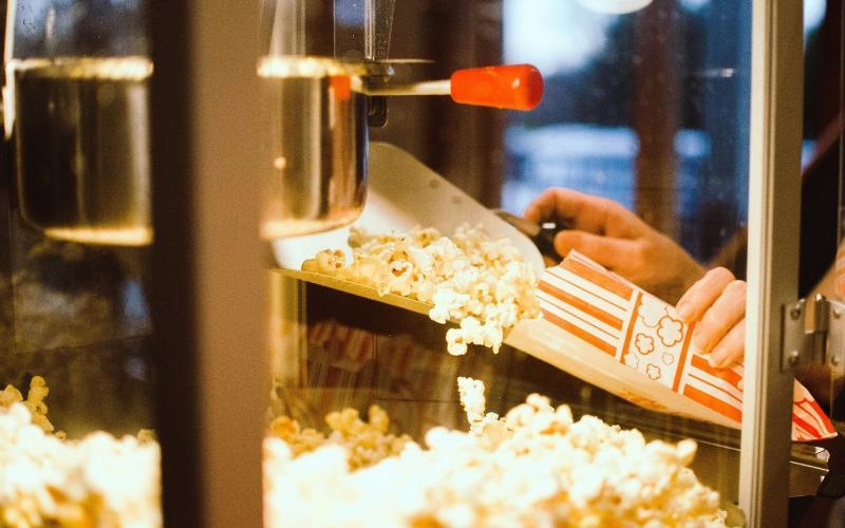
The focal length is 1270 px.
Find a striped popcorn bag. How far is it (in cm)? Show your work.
Position in the image: (654, 349)
Opposite edges: (540, 281), (829, 437)
Span in the image = √((829 - 540)² + (437 - 281)²) = 328 px
Real span ≈ 20.6 cm
Distance = focal length × real span / span in the image = 1270 × 20.6 / 328 = 79.8 cm
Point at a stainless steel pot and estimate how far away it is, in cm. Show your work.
Position in the image: (313, 145)
Opposite edges: (311, 231), (313, 58)
Span in the image = √((313 - 311)² + (231 - 58)²) = 173 px
Real span ≈ 9.2 cm
Distance = focal length × real span / span in the image = 1270 × 9.2 / 173 = 67.5 cm
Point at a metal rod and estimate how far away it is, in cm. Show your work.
Position in the image: (406, 89)
Opposite edges: (353, 89), (450, 88)
Span in the image = √((450 - 353)² + (89 - 88)²) = 97 px
Real span ≈ 5.9 cm
Distance = focal length × real span / span in the image = 1270 × 5.9 / 97 = 77.2 cm
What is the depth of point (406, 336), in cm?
73.5
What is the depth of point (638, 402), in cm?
78.6
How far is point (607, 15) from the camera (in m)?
0.84
